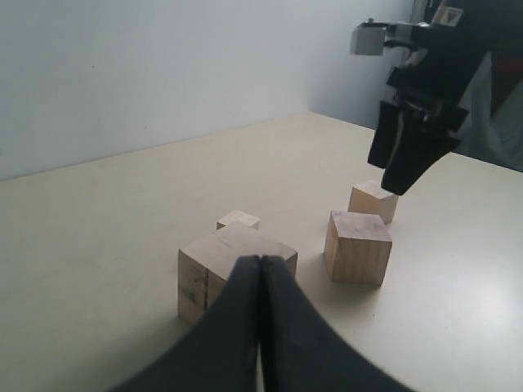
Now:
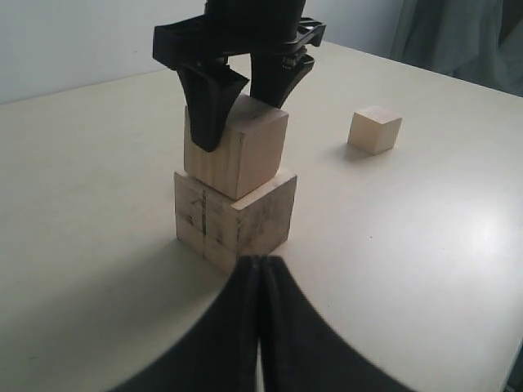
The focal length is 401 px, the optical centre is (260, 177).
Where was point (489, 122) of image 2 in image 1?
[485, 195]
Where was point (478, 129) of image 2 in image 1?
[474, 202]
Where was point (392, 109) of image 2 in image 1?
hidden
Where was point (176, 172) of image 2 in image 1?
[180, 250]
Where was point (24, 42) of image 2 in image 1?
[41, 120]
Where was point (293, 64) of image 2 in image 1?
moved
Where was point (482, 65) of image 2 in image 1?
[476, 136]
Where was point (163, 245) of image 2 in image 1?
[164, 323]
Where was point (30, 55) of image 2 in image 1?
[46, 133]
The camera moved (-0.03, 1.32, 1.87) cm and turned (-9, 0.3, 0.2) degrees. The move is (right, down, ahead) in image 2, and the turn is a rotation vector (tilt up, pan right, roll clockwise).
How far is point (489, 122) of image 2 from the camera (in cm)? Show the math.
In image 1: (485, 195)
Lens distortion: small
Without the rotation = (485, 195) rotated by (9, -0.3, -0.2) degrees = (483, 131)
Parallax in y = 131 - 122 = 9 px, too small to triangulate
Estimated depth ≈ 69.3 cm
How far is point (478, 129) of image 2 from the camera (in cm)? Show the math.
In image 1: (474, 202)
Lens distortion: small
Without the rotation = (474, 202) rotated by (9, -0.3, -0.2) degrees = (472, 138)
Parallax in y = 138 - 129 = 9 px, too small to triangulate
Estimated depth ≈ 66.5 cm
